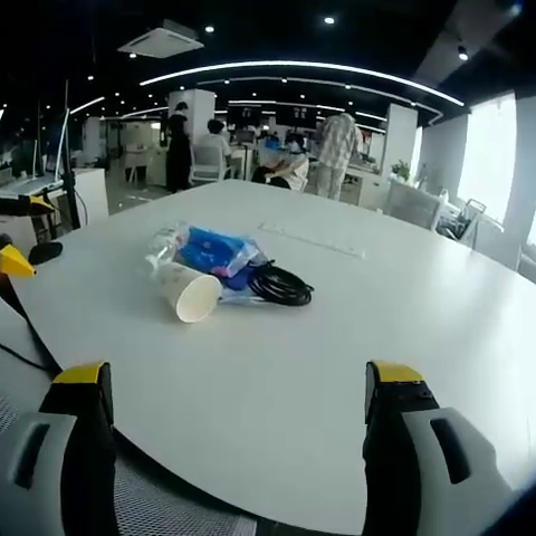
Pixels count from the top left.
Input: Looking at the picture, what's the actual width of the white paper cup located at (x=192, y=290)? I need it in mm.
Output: 89 millimeters
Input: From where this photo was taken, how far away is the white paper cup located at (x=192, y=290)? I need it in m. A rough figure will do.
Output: 0.31 meters
